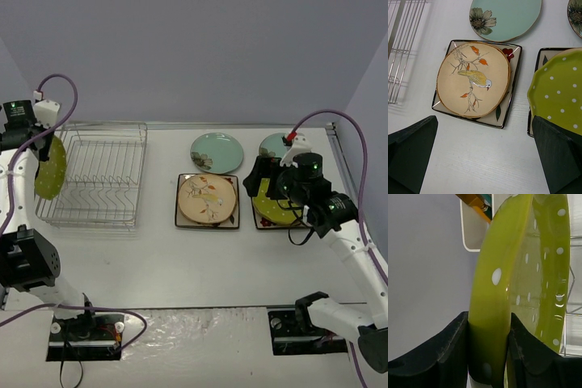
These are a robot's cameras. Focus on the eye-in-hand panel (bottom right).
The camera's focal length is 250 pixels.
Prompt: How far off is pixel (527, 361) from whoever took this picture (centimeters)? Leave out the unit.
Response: 7.5

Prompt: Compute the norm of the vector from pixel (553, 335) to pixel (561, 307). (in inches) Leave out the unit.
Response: 1.1

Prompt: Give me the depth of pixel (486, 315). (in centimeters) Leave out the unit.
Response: 11.1

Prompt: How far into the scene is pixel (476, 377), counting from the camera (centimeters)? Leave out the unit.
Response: 11.6

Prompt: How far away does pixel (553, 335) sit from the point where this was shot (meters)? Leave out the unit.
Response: 0.242

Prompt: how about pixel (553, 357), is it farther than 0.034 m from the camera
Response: Yes

